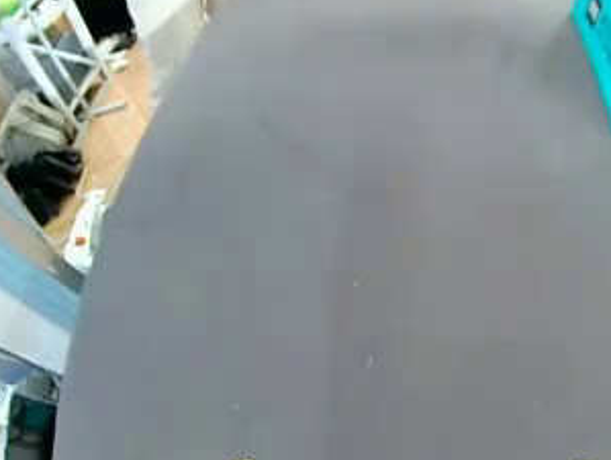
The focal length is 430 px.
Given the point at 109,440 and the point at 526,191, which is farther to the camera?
the point at 526,191

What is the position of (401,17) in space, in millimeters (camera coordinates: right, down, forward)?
(133, -354, 635)

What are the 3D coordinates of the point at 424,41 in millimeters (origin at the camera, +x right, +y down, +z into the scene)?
(158, -289, 589)

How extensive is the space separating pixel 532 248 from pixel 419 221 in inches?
4.66

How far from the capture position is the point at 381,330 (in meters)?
0.376

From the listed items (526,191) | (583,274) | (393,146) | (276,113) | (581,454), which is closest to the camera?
(581,454)

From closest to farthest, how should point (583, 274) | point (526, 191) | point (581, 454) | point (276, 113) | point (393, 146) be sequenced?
point (581, 454) < point (583, 274) < point (526, 191) < point (393, 146) < point (276, 113)

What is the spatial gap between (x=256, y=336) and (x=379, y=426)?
0.465 feet

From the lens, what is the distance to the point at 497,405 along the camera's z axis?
31.9 cm

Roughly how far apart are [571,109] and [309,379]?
0.469m

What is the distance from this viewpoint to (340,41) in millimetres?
617

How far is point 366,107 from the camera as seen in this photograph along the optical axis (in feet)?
1.729

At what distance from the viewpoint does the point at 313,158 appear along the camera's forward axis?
497 mm

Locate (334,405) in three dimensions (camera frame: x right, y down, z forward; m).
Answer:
(0.021, 0.151, 0.350)

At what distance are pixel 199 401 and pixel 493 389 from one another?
0.894 feet

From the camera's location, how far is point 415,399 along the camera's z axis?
0.338 m

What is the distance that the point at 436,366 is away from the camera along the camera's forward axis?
348 mm

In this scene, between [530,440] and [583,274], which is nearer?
[530,440]

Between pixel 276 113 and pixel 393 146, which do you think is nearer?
pixel 393 146

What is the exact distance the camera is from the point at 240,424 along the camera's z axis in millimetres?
358

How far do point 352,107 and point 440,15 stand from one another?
26.9 centimetres

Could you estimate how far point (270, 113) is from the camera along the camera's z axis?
1.814 feet

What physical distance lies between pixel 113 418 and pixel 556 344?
44.8 centimetres
